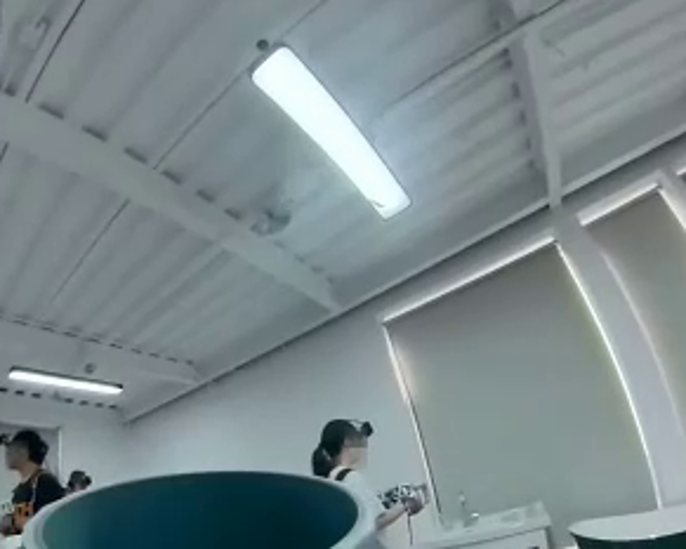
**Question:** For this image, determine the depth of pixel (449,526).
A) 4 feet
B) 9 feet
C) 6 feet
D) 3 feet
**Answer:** B

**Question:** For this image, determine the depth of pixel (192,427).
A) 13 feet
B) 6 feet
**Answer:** A

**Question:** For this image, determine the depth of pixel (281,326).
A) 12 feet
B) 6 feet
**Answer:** A

